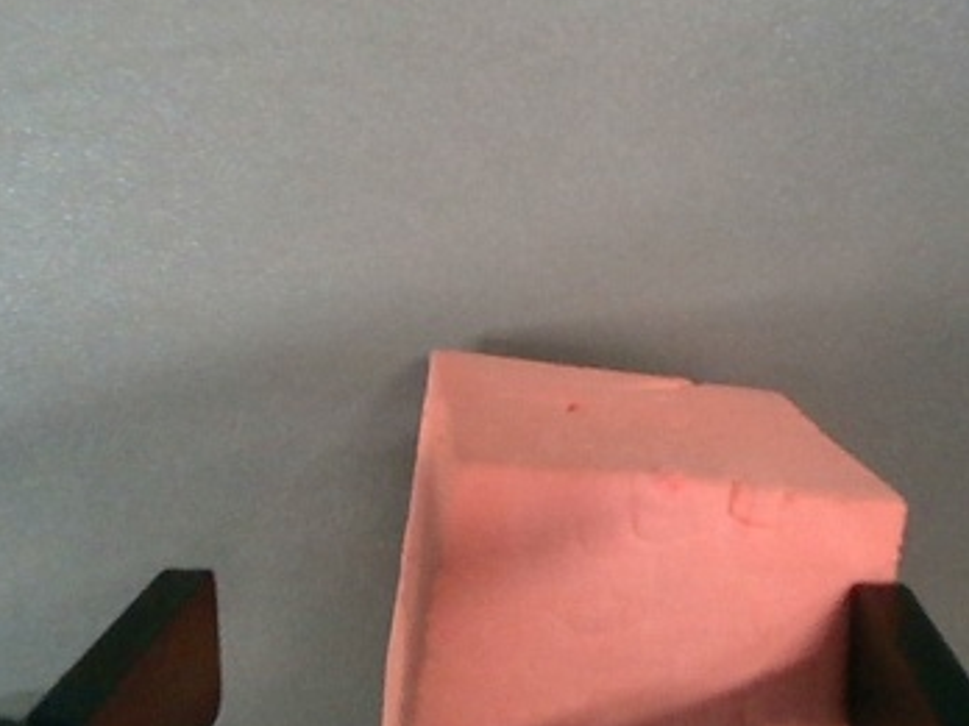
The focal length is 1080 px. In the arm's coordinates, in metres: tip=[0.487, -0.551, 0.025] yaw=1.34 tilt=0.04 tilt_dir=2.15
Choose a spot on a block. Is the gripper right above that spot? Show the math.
Block: pixel (636, 549)
Where the gripper would land: (536, 642)
Gap right in the picture: about 0.014 m
Gap up in the picture: about 0.023 m
Picture right, in the arm's axes = (cos(yaw), sin(yaw)) = (cos(1.34), sin(1.34)) = (0.229, 0.973)
Picture up, in the arm's axes = (-sin(yaw), cos(yaw)) = (-0.973, 0.229)
Move = gap right * picture right + gap up * picture up = 0.014 * (0.229, 0.973) + 0.023 * (-0.973, 0.229) = (-0.019, 0.019) m
New position = tip + move = (0.487, -0.551) + (-0.019, 0.019) = (0.468, -0.532) m
Length of the move = sqrt((-0.019)^2 + 0.019^2) = 0.027 m
Lined up (within 0.02 m)? 0.027 >= 0.02, so no
